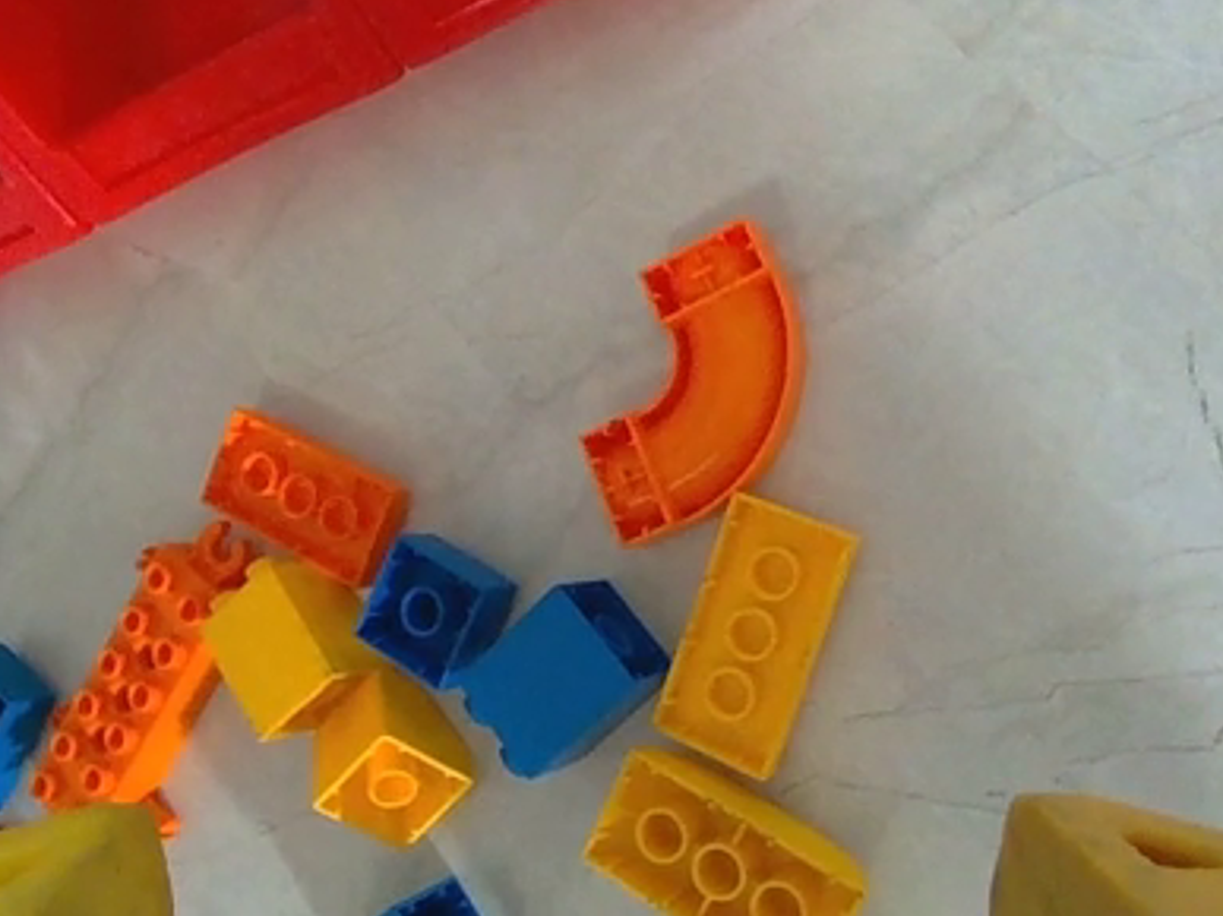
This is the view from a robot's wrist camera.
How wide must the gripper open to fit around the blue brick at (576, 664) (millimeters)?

47mm

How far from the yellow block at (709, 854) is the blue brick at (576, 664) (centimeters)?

Close to 5.5cm.

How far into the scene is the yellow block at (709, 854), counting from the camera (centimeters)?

Roughly 29.9cm from the viewpoint.

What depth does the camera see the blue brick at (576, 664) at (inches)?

Its depth is about 12.0in.

